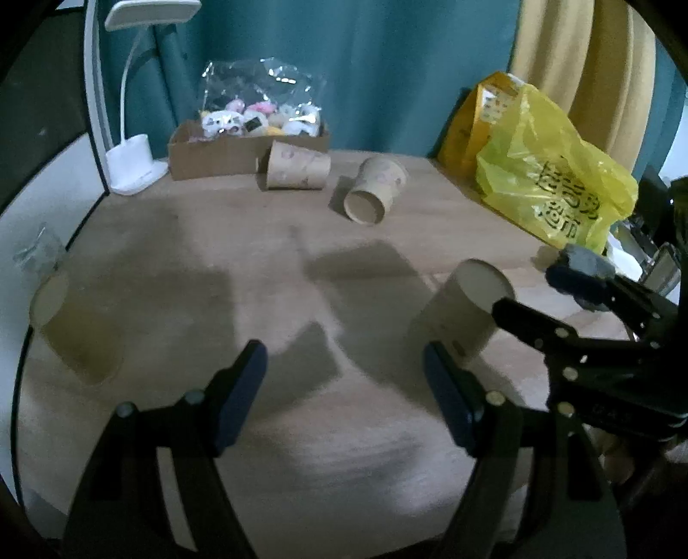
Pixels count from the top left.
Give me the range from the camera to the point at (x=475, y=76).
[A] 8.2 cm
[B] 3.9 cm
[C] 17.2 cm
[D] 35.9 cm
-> [D] 35.9 cm
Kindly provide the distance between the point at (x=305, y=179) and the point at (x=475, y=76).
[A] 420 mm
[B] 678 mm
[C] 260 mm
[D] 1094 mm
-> [A] 420 mm
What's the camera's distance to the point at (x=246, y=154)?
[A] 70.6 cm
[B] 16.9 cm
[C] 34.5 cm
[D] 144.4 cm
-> [C] 34.5 cm
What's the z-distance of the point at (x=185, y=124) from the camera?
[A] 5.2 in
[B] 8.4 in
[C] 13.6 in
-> [C] 13.6 in
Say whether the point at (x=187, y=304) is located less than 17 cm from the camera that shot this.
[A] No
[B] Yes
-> [A] No
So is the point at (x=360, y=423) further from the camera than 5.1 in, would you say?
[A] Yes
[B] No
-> [A] Yes
